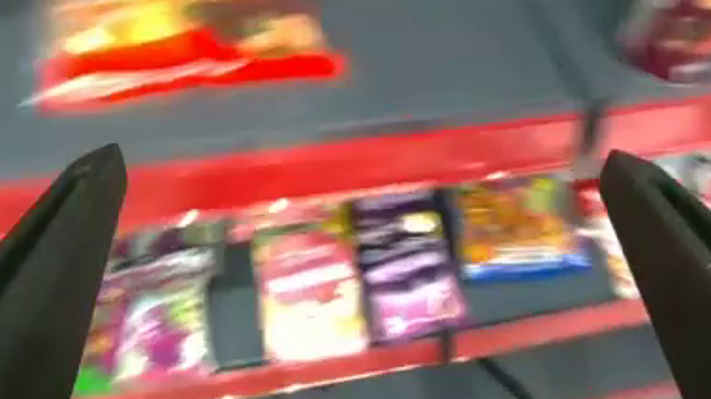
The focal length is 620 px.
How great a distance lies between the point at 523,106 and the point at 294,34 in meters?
0.151

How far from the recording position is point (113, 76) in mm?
361

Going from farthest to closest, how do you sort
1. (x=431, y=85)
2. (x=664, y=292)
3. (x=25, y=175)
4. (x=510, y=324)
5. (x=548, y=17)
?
(x=510, y=324), (x=548, y=17), (x=431, y=85), (x=25, y=175), (x=664, y=292)

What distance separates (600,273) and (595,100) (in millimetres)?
451

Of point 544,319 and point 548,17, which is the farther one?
point 544,319

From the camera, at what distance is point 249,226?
77.3 cm

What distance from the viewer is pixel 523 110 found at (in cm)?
39.5

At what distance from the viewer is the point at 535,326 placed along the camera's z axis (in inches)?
30.34

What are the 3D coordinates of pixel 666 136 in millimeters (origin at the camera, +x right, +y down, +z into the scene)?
(211, -43, 427)

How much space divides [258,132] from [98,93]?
10.0 cm

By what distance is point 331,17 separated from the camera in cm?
42.8

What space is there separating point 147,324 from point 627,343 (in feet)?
2.923

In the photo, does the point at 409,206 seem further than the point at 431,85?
Yes

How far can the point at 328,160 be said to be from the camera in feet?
1.216

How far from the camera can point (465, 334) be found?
746 millimetres

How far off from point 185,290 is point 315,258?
154 mm

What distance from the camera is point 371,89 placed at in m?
0.392

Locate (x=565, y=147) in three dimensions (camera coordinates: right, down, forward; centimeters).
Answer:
(13.8, -3.4, 41.2)

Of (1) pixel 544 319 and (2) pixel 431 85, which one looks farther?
(1) pixel 544 319

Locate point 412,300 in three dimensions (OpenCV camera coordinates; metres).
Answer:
(0.070, 0.121, 0.740)

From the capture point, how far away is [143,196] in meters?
0.350

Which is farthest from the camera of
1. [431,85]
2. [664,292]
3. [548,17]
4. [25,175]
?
[548,17]

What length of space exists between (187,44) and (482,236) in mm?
510
